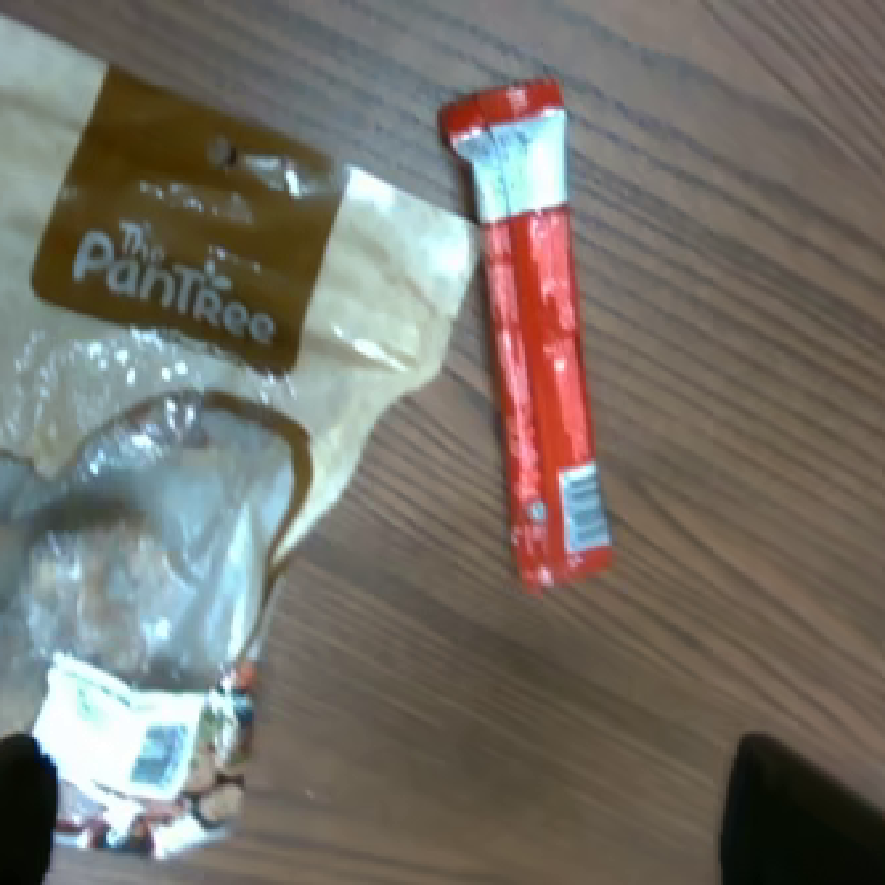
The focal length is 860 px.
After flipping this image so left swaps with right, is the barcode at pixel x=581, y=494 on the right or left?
Left.

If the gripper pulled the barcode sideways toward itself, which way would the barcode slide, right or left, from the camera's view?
Left.

